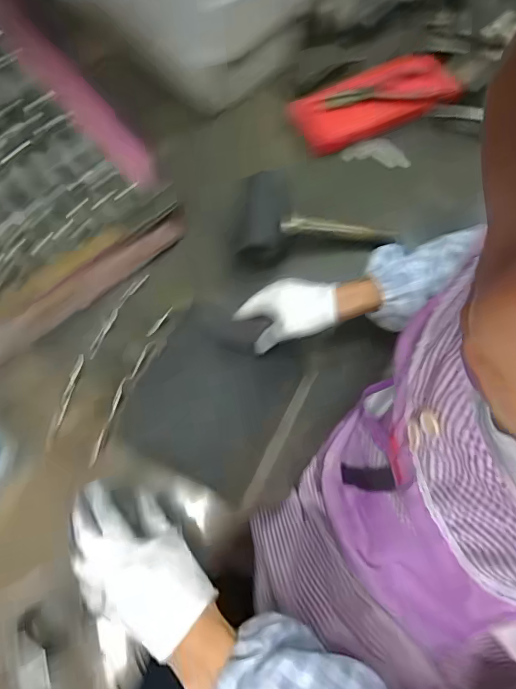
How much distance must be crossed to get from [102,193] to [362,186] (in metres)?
0.41

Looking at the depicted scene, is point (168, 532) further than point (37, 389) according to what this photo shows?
No

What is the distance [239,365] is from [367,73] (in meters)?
0.54

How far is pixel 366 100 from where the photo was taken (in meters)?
0.69

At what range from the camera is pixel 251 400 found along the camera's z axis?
0.62 m

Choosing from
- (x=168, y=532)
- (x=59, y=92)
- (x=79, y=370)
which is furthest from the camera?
(x=59, y=92)

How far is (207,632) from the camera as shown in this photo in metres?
0.33

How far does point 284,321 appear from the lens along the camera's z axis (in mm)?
478

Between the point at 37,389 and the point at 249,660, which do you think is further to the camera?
the point at 37,389

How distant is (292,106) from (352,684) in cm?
73.7

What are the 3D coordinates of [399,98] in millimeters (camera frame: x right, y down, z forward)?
(233, -403, 699)

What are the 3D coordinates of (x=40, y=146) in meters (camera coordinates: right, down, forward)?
(-0.302, -0.275, 0.592)

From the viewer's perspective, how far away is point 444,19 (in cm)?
74.3

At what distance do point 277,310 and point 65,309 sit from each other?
0.27 metres

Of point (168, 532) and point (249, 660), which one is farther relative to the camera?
point (168, 532)

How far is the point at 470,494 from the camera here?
0.859 ft

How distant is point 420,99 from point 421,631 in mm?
750

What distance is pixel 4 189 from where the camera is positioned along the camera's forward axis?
583 millimetres

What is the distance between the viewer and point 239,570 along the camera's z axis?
2.023 ft

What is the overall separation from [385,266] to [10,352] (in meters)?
0.46

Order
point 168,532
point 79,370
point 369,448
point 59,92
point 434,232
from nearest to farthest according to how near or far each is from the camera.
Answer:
point 168,532
point 369,448
point 79,370
point 59,92
point 434,232

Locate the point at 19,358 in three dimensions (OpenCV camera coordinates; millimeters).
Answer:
(-301, 18, 538)

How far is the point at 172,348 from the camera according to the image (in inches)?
22.77
